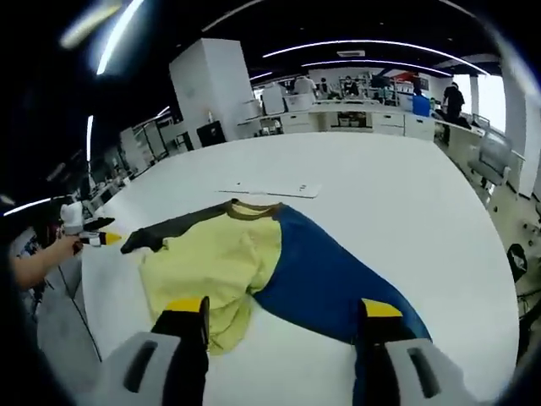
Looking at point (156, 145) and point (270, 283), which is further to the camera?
point (156, 145)

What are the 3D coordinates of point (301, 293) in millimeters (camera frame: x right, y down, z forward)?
(27, 97, 208)

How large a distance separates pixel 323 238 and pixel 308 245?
1.14 inches

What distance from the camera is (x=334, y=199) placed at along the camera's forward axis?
362 mm

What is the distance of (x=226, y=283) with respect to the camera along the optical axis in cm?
20.2

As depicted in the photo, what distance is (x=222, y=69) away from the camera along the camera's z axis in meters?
2.059

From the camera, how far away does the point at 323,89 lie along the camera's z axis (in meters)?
4.695

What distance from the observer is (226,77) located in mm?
2164

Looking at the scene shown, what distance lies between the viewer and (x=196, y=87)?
2118 millimetres

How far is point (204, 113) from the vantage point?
7.832ft

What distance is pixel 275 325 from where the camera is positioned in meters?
0.187

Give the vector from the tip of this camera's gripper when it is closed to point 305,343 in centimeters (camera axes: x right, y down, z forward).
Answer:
(1.8, 8.7, 3.4)

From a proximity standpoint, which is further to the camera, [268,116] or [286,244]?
[268,116]

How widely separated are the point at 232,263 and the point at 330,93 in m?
5.366

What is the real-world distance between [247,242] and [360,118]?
15.543 feet

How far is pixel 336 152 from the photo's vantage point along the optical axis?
56.6cm

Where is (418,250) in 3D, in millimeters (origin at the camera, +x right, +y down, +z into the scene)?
(216, 53, 212)

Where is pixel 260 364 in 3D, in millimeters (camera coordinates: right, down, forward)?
(-21, 165, 148)

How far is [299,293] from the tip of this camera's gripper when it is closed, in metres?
0.092

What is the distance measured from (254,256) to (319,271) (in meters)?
0.091

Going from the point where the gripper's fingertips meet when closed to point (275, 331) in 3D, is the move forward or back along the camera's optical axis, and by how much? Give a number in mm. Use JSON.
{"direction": "forward", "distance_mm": 53}

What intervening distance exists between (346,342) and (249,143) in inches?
38.14

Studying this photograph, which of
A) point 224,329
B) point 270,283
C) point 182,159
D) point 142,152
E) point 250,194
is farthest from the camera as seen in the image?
point 142,152

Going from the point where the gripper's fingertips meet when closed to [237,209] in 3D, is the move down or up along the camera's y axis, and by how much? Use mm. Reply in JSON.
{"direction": "up", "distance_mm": 71}

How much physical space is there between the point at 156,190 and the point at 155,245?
1.719 ft

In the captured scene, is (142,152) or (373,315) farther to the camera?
(142,152)

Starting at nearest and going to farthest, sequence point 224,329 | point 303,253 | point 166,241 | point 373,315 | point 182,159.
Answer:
point 373,315 → point 224,329 → point 303,253 → point 166,241 → point 182,159
